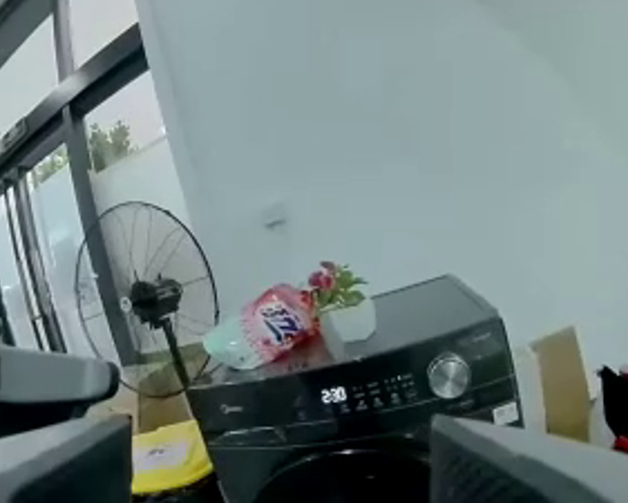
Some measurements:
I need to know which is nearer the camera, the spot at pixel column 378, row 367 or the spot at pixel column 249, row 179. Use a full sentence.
Of the spot at pixel column 378, row 367 and the spot at pixel column 249, row 179, nearest the camera position is the spot at pixel column 378, row 367.
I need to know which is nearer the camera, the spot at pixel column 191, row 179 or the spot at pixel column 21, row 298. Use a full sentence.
Of the spot at pixel column 191, row 179 and the spot at pixel column 21, row 298, nearest the camera position is the spot at pixel column 191, row 179.
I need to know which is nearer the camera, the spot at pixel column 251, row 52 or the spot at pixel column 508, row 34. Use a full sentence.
Of the spot at pixel column 251, row 52 and the spot at pixel column 508, row 34, nearest the camera position is the spot at pixel column 508, row 34.
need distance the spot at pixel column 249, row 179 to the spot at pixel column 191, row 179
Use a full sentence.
The direct distance between the spot at pixel column 249, row 179 and the spot at pixel column 191, row 179 works out to 0.29 m.
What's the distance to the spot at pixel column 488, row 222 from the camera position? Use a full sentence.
From where the picture was taken, the spot at pixel column 488, row 222 is about 1.20 m away.
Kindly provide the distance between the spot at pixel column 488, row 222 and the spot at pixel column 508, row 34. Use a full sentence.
Going straight from the spot at pixel column 488, row 222 to the spot at pixel column 508, row 34 covers 0.75 m.
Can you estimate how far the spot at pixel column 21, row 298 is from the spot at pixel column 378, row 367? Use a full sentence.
The distance of the spot at pixel column 378, row 367 from the spot at pixel column 21, row 298 is about 3.05 m.
